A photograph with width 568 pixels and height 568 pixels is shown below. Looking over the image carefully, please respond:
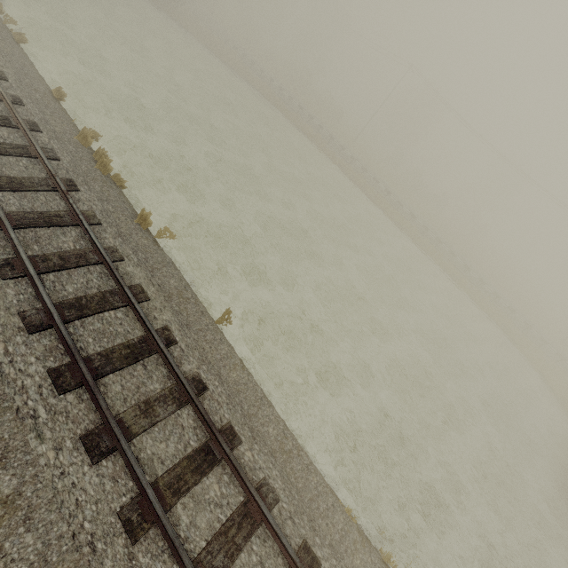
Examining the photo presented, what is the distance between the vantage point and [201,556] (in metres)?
4.87

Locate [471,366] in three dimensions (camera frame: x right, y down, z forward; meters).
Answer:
(12.09, 5.35, 18.30)

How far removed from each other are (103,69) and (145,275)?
17.1 metres

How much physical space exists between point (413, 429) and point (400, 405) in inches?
39.7

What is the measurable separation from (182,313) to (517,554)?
1457cm

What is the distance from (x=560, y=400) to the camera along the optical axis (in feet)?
75.2

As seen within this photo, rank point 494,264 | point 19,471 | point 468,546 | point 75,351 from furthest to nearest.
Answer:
point 494,264, point 468,546, point 75,351, point 19,471

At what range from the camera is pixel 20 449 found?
466 cm

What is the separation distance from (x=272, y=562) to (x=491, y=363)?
21336mm

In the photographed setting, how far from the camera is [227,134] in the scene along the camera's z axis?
21.4 m

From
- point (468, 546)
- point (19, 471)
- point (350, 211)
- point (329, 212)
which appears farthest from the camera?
point (350, 211)

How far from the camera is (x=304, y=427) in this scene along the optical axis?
911 centimetres

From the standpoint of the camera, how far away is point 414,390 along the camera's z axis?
13.5 meters

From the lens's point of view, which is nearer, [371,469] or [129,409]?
[129,409]

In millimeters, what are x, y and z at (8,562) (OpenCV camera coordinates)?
(-3832, 3869, 3949)

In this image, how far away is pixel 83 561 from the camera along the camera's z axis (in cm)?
429

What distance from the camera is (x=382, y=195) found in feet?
101

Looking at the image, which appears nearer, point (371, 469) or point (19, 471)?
point (19, 471)

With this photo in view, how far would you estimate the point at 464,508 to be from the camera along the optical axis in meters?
10.4

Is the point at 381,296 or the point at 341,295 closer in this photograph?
the point at 341,295

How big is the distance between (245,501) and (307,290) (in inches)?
376

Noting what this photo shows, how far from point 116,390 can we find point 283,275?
9.12 metres
